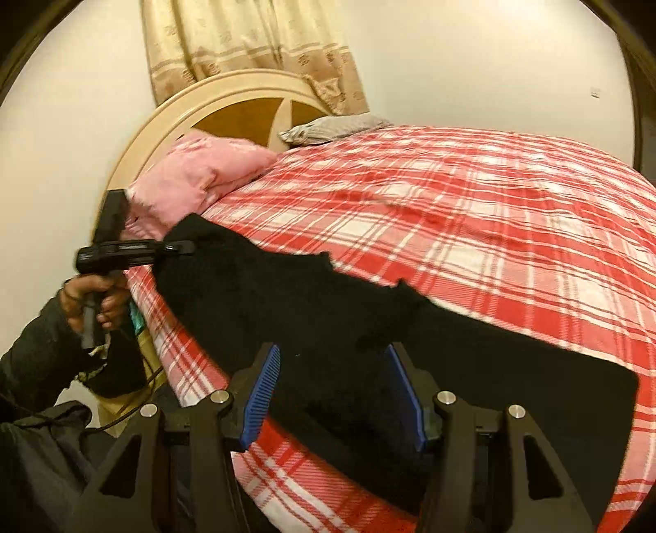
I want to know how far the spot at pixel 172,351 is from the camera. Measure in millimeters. 280
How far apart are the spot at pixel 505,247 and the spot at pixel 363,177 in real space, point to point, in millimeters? 366
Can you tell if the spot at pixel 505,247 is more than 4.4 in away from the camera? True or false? true
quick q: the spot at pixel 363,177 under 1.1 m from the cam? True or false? true
